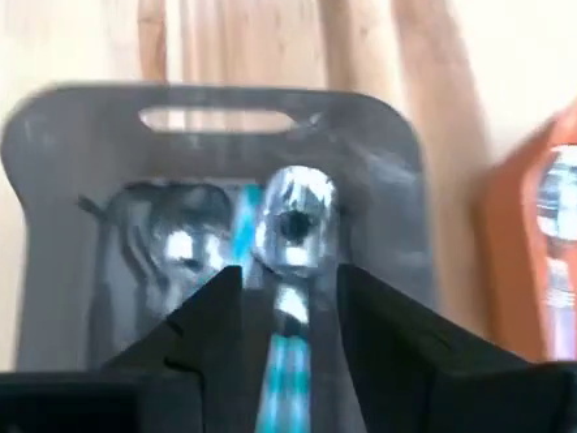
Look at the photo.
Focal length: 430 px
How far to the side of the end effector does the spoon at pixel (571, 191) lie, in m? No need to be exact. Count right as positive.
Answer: 0.15
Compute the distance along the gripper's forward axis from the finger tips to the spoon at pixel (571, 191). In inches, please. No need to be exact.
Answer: 4
